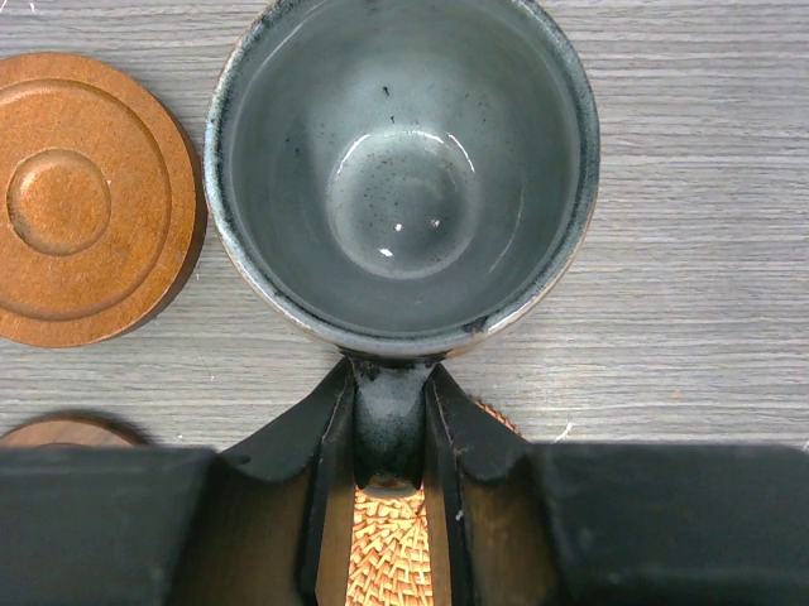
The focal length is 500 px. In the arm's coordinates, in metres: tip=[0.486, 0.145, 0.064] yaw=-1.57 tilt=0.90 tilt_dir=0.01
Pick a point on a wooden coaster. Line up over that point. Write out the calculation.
Wooden coaster: at (103, 213)
Going straight down, the gripper lands at: (390, 368)
Gap right in the image ≈ -0.111 m
Gap up in the image ≈ 0.055 m
Image right, in the arm's axes = (cos(yaw), sin(yaw)) = (cos(-1.57), sin(-1.57)) = (0.001, -1.000)
Image up, in the arm's axes = (-sin(yaw), cos(yaw)) = (1.000, 0.001)
Move = gap right × image right + gap up × image up = -0.111 × (0.001, -1.000) + 0.055 × (1.000, 0.001) = (0.055, 0.111) m
Target = tip + move = (0.486, 0.145) + (0.055, 0.111) = (0.541, 0.256) m
Distance to move = √(0.055² + 0.111²) = 0.124 m
Already lined up (within 0.02 m)? 0.124 ≥ 0.02, so no
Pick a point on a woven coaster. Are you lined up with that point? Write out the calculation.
Woven coaster: at (388, 571)
Going straight down, the gripper lands at: (390, 368)
Gap right in the image ≈ -0.002 m
Gap up in the image ≈ -0.084 m
Image right, in the arm's axes = (cos(yaw), sin(yaw)) = (cos(-1.57), sin(-1.57)) = (0.001, -1.000)
Image up, in the arm's axes = (-sin(yaw), cos(yaw)) = (1.000, 0.001)
Move = gap right × image right + gap up × image up = -0.002 × (0.001, -1.000) + (-0.084) × (1.000, 0.001) = (-0.084, 0.002) m
Target = tip + move = (0.486, 0.145) + (-0.084, 0.002) = (0.402, 0.147) m
Distance to move = √((-0.084)² + 0.002²) = 0.084 m
Lined up (within 0.02 m)? 0.084 ≥ 0.02, so no
